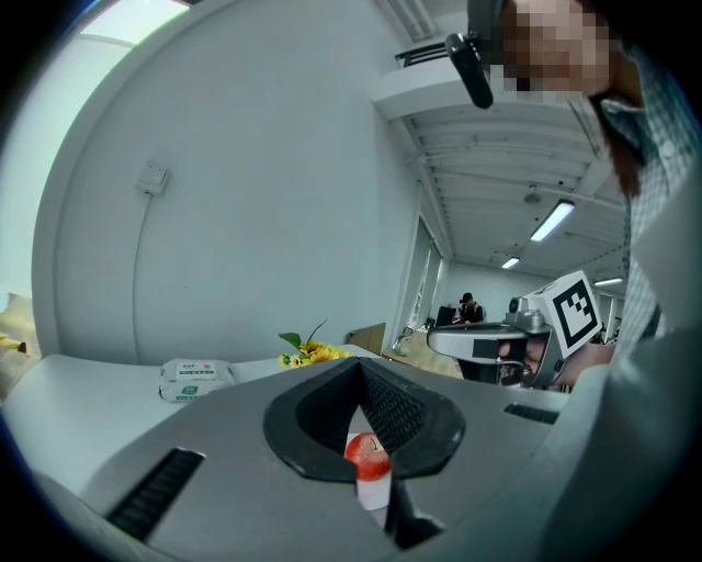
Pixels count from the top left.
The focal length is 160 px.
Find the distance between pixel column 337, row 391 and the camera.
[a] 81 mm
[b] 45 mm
[a] 81 mm

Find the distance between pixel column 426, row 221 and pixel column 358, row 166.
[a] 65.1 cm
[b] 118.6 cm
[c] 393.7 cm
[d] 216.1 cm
[d] 216.1 cm

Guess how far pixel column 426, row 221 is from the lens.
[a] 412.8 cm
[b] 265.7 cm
[b] 265.7 cm

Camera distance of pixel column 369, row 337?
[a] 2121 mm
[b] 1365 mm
[b] 1365 mm

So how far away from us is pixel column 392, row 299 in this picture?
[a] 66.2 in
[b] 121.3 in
[a] 66.2 in

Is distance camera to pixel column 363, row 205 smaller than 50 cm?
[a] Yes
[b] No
[b] No

